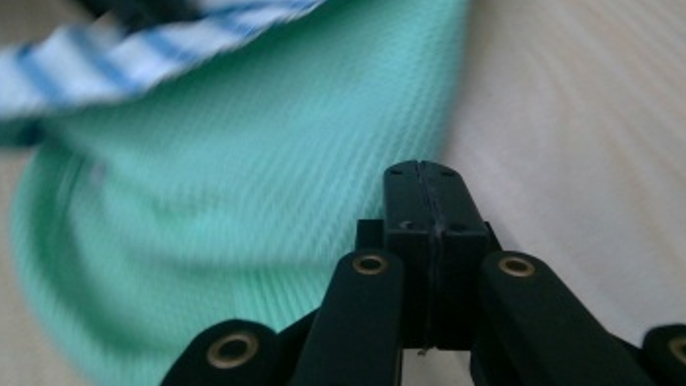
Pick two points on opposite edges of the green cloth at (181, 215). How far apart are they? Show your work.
Actual size ≈ 12.8 cm
Edges: (27, 293), (457, 77)
Apparent size = √((457 − 27)² + (293 − 77)²) = 481 px
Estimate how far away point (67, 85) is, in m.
0.104
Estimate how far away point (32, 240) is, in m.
0.106
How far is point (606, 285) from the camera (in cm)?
11.1
